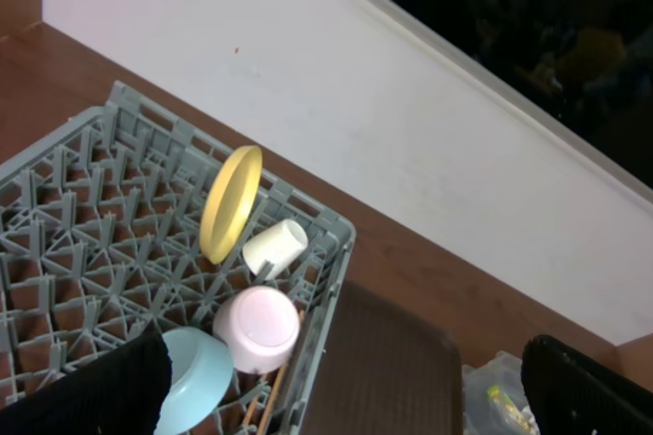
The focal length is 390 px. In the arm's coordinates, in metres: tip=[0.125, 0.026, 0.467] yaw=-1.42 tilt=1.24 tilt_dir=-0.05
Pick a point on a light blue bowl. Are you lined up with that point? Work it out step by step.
Light blue bowl: at (201, 358)
Spot straight below the gripper: below the image
Error right in the image ≈ 0.033 m
Error up in the image ≈ 0.130 m
Image right, in the arm's axes = (cos(yaw), sin(yaw)) = (cos(-1.42), sin(-1.42)) = (0.150, -0.989)
Image up, in the arm's axes = (-sin(yaw), cos(yaw)) = (0.989, 0.150)
Move = error right × image right + error up × image up = 0.033 × (0.150, -0.989) + 0.130 × (0.989, 0.150) = (0.134, -0.013) m
New position = tip + move = (0.125, 0.026) + (0.134, -0.013) = (0.259, 0.013) m
Length of the move = √(0.134² + (-0.013)²) = 0.135 m
Lined up (within 0.02 m)? 0.135 ≥ 0.02, so no
